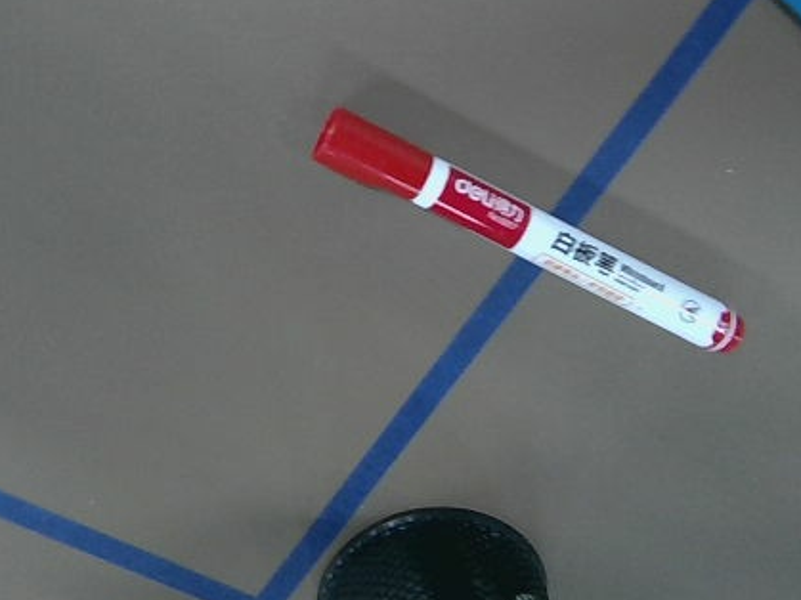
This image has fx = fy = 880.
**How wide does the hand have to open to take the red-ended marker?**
Around 1.4 cm across.

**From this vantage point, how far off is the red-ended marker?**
23.4 cm or so.

